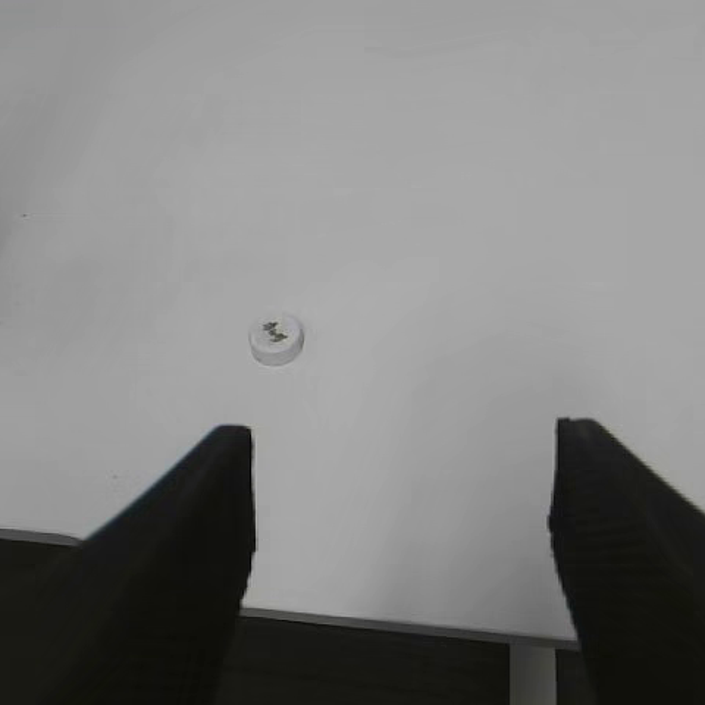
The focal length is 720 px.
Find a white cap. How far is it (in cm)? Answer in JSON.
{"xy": [275, 337], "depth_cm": 41.3}
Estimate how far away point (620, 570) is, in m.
0.09
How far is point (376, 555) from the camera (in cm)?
35.0
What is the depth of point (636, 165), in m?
0.51
